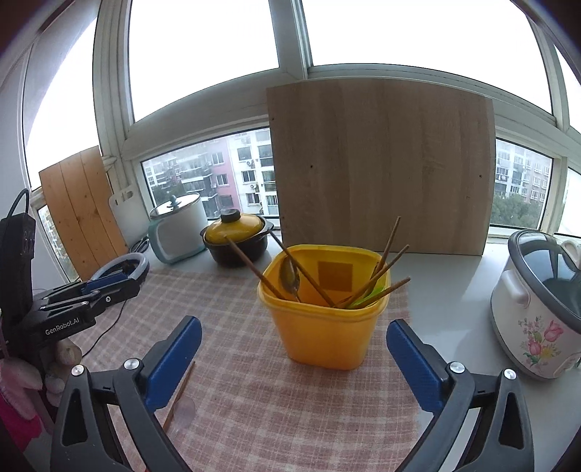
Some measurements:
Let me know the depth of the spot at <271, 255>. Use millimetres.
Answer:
571
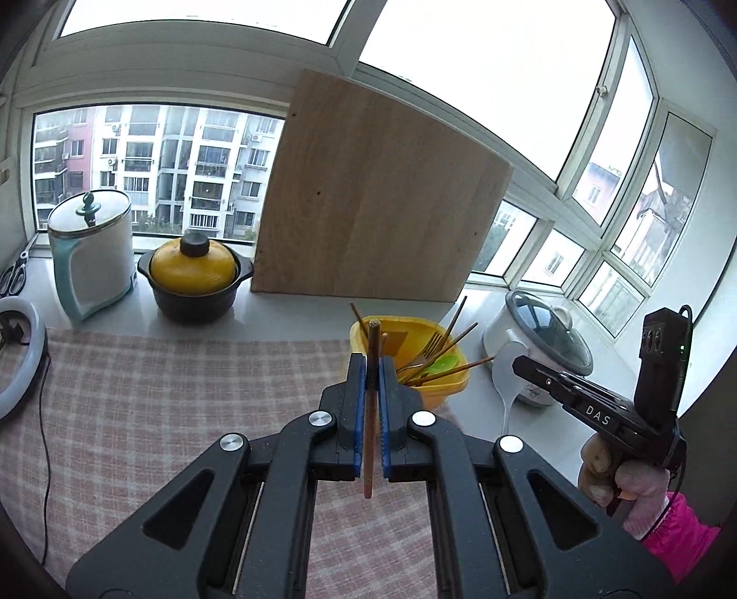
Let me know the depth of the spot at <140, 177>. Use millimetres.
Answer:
401
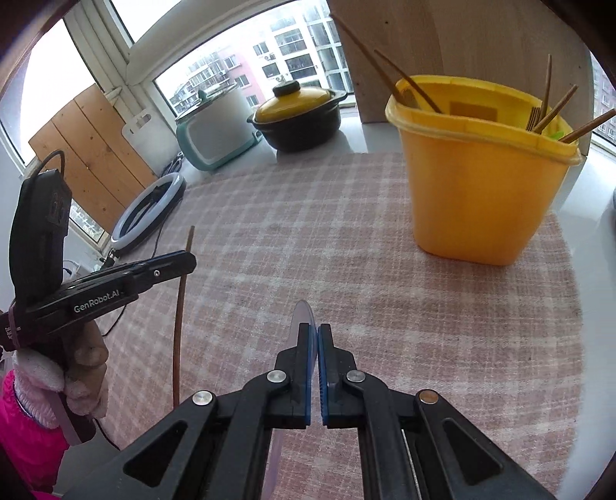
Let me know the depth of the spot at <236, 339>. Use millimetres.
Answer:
227
